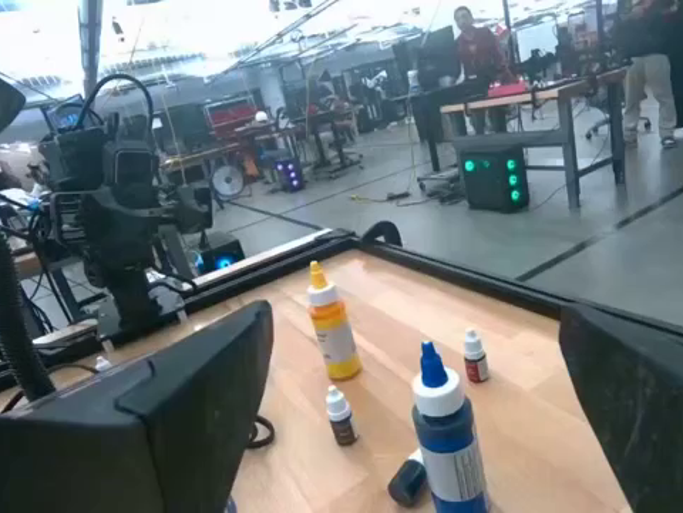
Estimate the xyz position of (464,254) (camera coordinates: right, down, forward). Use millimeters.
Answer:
(782, -14, 2878)

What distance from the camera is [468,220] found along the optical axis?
3516mm

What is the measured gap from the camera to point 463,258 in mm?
2820

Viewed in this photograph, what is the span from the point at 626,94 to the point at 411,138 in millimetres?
2071

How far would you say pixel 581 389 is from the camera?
0.310 ft

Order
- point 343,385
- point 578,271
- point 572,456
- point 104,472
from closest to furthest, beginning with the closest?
point 104,472 < point 572,456 < point 343,385 < point 578,271

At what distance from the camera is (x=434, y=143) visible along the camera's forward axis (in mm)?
4412

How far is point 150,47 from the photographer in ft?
15.495

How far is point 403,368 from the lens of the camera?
433 mm

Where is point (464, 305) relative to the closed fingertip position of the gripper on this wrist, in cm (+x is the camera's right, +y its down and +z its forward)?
(12.3, 3.7, 41.0)

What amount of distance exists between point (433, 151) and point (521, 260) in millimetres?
2114

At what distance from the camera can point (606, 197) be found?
10.630 ft

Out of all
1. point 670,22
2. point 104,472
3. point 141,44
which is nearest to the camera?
point 104,472

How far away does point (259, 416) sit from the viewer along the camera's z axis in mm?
421

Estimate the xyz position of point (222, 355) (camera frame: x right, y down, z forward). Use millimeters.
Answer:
(-21, 18, 85)

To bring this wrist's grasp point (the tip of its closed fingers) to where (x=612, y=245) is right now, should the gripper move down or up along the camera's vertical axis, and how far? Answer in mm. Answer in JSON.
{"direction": "up", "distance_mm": 79}

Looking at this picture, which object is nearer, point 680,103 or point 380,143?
point 680,103

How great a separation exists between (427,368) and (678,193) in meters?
3.563

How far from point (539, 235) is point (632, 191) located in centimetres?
97.5

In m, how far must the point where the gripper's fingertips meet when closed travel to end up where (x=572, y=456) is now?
0.237

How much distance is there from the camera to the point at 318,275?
0.440m

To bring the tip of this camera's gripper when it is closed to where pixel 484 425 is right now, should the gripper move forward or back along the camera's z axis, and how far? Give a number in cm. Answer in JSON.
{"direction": "forward", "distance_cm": 22.0}

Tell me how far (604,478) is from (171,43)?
5.346 m

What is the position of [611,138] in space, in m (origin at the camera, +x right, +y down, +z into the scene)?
(2.134, -0.929, 3.489)

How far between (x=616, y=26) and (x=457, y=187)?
1.757 m

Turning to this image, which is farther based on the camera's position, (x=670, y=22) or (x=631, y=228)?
(x=670, y=22)

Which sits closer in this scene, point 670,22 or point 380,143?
point 670,22
